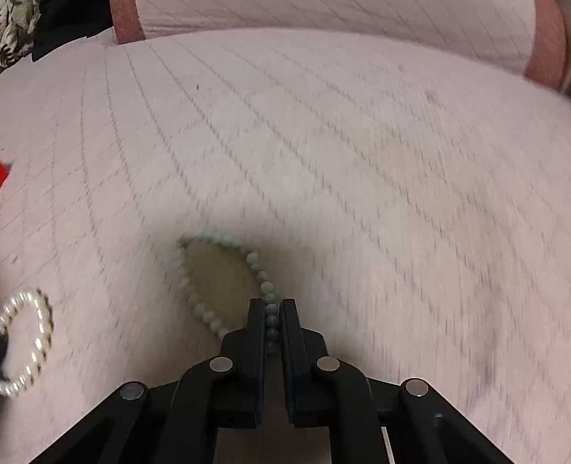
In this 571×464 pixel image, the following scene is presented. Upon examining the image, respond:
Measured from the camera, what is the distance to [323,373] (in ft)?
0.239

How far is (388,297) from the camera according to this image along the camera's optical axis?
5.02 inches

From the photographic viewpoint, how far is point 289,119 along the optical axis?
19.5 centimetres

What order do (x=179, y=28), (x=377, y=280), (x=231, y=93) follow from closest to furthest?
1. (x=377, y=280)
2. (x=231, y=93)
3. (x=179, y=28)

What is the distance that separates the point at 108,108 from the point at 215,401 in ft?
0.904

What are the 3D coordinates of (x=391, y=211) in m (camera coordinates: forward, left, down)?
(0.152, -0.059, -0.011)

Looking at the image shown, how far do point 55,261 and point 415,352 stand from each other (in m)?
0.212

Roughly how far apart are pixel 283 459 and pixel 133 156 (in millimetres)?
207

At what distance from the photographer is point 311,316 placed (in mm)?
125

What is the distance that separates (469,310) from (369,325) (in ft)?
0.181

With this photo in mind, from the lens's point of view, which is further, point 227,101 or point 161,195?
point 227,101

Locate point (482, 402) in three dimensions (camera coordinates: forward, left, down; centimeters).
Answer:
(9.5, -9.5, 8.0)

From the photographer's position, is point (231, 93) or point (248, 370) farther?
point (231, 93)

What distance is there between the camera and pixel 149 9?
0.324m

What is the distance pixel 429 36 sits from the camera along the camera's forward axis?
0.969 feet

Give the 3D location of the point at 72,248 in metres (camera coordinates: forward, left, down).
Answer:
(0.146, 0.135, 0.011)

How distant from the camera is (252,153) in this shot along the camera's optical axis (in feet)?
0.584

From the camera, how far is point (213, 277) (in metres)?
0.137

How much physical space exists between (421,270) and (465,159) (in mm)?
99

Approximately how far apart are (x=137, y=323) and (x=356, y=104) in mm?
209

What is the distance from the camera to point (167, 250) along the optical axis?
0.145 meters

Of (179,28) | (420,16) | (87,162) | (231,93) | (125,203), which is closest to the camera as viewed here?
(125,203)
